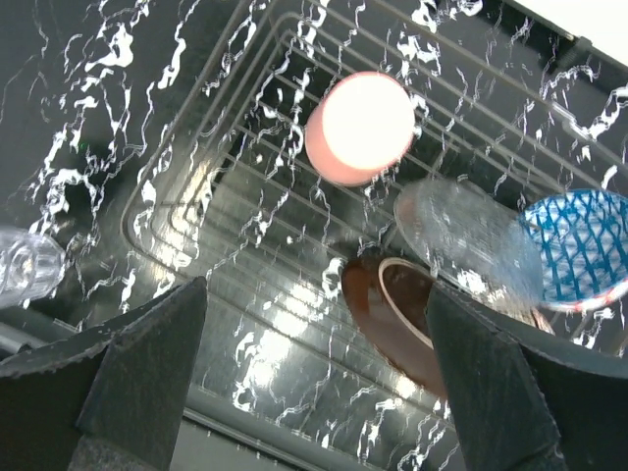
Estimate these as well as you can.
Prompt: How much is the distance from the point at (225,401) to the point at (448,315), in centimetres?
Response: ~37.8 centimetres

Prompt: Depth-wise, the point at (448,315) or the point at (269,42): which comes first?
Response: the point at (448,315)

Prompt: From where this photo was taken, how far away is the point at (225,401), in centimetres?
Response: ~43.3 centimetres

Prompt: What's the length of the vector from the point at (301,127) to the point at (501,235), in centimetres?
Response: ~21.9 centimetres

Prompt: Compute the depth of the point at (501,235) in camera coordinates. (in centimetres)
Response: ~32.6 centimetres

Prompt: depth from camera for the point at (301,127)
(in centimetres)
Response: ~39.7 centimetres

